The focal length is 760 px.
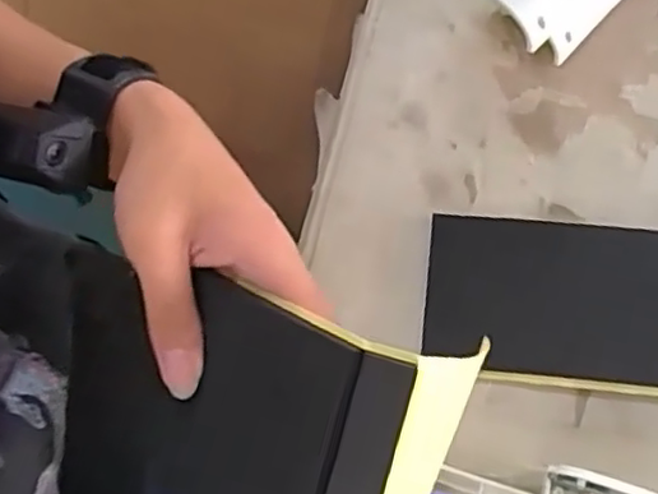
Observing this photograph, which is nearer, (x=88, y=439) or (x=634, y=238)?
(x=634, y=238)

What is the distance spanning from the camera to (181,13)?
24.09 inches

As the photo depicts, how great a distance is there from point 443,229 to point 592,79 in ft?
0.496

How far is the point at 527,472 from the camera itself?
0.425m

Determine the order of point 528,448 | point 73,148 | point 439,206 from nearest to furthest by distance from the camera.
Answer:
point 73,148
point 528,448
point 439,206

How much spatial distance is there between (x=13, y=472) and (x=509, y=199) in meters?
0.313

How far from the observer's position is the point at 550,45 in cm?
49.2

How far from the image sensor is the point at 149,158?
1.075 feet

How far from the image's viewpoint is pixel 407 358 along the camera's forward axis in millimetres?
287

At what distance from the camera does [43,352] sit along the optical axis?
18.61 inches

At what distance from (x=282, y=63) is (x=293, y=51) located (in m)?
0.013

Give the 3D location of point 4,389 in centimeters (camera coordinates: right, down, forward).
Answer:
(-17.0, 7.4, 42.3)

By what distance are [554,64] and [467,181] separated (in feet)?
0.351

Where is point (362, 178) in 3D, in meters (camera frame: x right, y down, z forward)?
(0.022, -0.044, 0.482)

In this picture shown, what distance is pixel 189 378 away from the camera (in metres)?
0.328

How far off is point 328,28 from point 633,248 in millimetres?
284

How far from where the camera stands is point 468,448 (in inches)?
16.87

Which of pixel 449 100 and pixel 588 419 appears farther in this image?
pixel 449 100

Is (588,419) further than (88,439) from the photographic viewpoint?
No

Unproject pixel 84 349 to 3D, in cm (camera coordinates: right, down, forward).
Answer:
(-16.3, 6.7, 53.2)

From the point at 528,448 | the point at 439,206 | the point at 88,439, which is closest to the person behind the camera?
the point at 528,448

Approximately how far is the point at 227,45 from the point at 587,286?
343 millimetres

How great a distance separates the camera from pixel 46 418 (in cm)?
44.9
